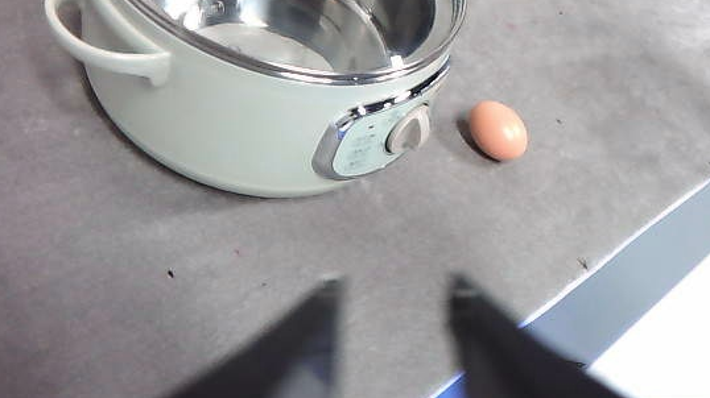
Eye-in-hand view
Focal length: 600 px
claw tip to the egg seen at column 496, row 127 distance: 39.6 cm
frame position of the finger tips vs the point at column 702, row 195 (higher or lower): lower
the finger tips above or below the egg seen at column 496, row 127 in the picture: below
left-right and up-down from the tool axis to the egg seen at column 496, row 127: 8.6 cm to the right, then 7.1 cm down
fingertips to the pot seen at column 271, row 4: 10.4 cm to the left, then 2.9 cm up, then 40.3 cm forward
